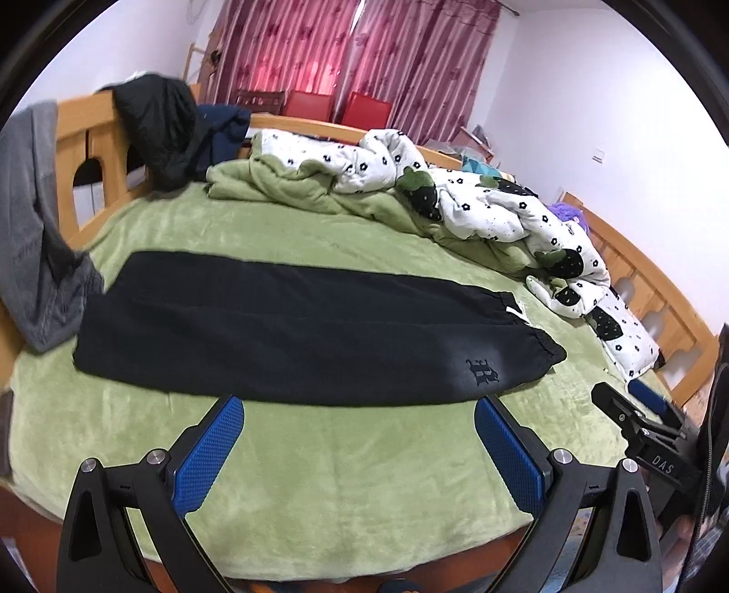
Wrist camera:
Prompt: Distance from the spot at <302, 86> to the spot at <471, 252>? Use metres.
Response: Approximately 2.015 metres

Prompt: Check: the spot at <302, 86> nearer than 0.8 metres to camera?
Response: Nope

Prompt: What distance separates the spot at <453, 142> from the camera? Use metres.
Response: Approximately 2.152 metres

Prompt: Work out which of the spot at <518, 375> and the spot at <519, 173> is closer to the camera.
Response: The spot at <518, 375>

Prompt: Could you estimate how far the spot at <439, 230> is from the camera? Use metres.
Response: Approximately 0.845 metres

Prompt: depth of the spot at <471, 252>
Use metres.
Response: Approximately 0.858 metres

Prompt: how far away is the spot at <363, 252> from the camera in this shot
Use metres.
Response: Approximately 0.689 metres

